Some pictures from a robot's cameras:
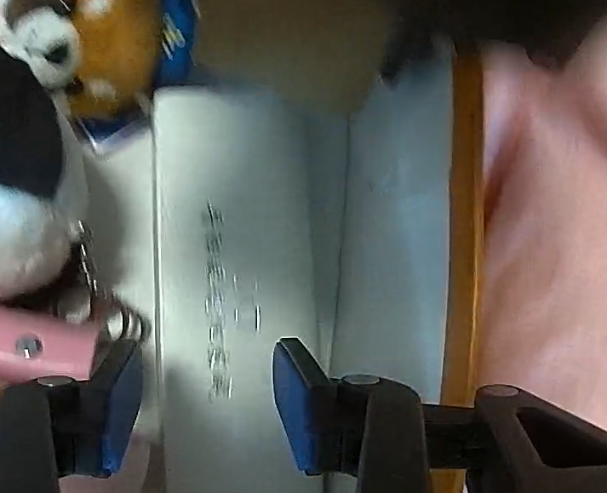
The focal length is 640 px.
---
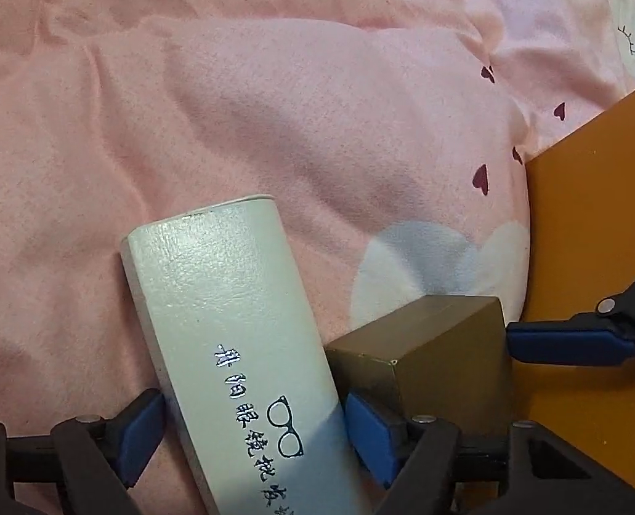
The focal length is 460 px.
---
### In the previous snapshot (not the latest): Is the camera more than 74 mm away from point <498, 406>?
Yes.

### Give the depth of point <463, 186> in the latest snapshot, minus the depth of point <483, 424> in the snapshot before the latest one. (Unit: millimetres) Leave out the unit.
107

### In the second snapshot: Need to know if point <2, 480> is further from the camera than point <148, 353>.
No.

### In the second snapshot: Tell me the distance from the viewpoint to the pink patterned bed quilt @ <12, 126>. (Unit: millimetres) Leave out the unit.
123

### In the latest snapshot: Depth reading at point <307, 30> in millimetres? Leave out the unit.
193

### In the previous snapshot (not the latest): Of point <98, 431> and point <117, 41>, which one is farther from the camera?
point <117, 41>

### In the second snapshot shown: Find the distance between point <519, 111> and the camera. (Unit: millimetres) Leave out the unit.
255

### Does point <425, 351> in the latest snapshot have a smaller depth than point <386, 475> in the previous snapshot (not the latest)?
No.

